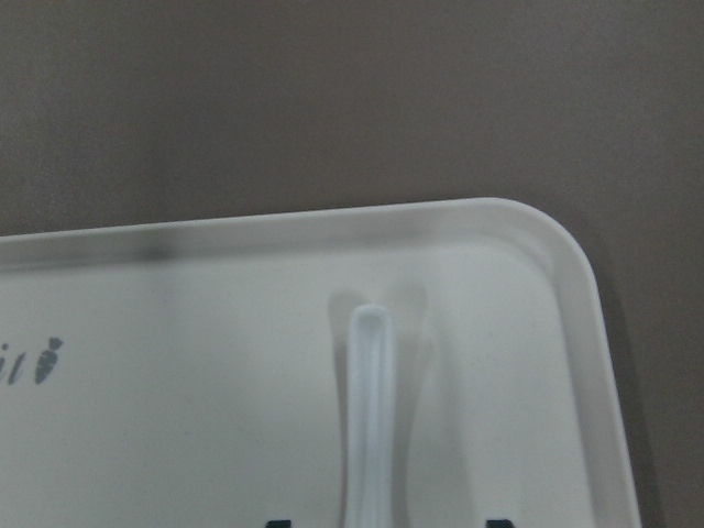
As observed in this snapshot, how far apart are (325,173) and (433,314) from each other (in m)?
0.069

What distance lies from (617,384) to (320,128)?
0.143 meters

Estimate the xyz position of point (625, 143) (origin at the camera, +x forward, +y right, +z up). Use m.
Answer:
(0.193, 0.103, 0.047)

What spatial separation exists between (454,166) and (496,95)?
0.035 metres

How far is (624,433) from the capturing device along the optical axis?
0.512 feet

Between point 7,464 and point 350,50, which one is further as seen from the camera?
point 350,50

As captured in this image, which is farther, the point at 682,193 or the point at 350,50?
the point at 350,50

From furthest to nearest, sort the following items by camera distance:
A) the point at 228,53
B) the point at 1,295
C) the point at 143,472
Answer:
the point at 228,53
the point at 1,295
the point at 143,472

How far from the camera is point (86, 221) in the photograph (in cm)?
20.1

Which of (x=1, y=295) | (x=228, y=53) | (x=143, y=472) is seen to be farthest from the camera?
(x=228, y=53)

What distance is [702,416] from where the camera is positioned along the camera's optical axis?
16.7 cm

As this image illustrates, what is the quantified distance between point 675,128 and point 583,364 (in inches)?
3.95

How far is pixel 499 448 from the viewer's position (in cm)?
16.8

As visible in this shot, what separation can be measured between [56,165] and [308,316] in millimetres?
123

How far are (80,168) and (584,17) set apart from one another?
0.214 meters

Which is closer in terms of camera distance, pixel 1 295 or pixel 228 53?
pixel 1 295

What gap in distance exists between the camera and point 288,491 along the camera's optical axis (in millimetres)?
169

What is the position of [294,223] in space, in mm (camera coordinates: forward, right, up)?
(183, -21, 15)

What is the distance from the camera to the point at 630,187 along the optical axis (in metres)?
0.189

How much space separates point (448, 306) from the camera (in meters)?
0.181

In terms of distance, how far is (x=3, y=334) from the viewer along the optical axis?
0.622 ft

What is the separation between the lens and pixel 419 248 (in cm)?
18.7

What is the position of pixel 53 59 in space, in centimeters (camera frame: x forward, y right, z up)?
(22.2, -13.0, 9.0)
